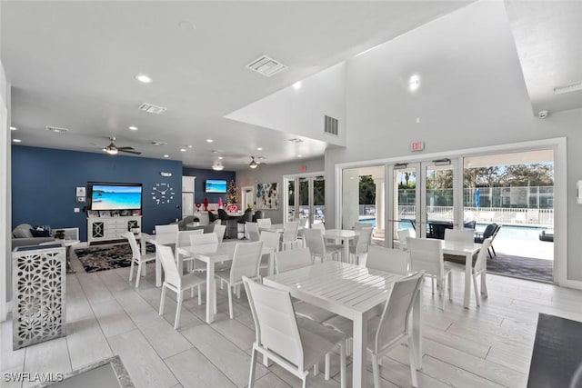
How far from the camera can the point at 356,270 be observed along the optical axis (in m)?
2.46

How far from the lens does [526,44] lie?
2.23 m

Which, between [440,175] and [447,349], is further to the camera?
[440,175]

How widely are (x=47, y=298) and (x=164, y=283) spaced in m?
1.01

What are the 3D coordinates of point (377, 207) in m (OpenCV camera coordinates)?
(2.14, 0.34, 6.58)

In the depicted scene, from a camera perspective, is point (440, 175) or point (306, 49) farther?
point (440, 175)

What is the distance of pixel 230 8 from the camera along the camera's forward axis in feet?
6.37

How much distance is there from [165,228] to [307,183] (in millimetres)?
5854

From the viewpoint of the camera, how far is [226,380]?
1.98m

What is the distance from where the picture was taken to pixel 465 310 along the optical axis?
320 cm

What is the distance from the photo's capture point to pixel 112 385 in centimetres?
97

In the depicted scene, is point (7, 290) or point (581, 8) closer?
point (581, 8)

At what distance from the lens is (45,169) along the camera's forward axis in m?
7.28

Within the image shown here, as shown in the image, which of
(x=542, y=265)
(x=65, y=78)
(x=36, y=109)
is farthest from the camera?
(x=542, y=265)

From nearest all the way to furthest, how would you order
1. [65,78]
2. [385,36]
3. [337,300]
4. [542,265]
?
[337,300] → [385,36] → [65,78] → [542,265]

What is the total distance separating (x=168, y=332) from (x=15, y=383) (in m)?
1.07

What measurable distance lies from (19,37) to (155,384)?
307cm

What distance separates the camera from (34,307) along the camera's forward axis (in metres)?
2.49

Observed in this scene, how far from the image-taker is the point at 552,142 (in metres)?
4.18

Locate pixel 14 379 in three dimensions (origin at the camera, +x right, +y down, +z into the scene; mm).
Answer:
(-2092, 1402, 2016)

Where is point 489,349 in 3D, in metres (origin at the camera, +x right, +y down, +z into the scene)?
(1.77, 1.39, 2.38)

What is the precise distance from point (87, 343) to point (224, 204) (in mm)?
10250

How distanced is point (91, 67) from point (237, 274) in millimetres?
2746
